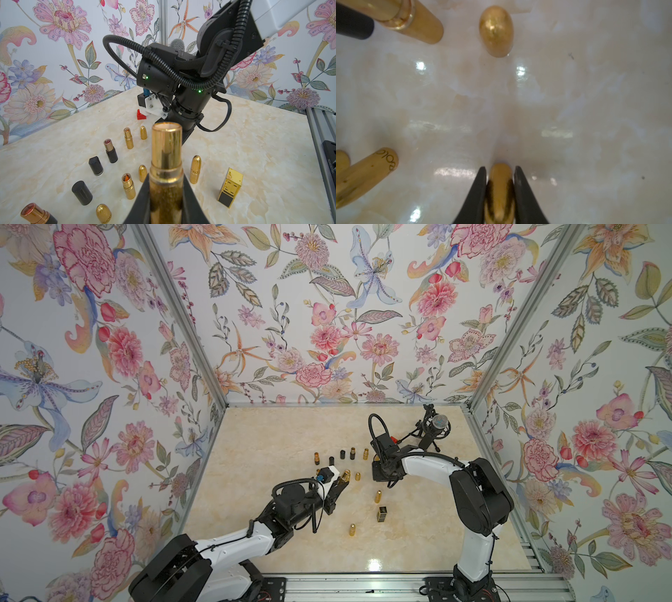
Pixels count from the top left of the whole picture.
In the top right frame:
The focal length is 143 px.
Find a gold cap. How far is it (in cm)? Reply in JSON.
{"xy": [500, 194], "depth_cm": 7.5}
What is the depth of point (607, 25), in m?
0.094
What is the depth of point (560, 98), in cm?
10.0
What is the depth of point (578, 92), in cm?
9.9
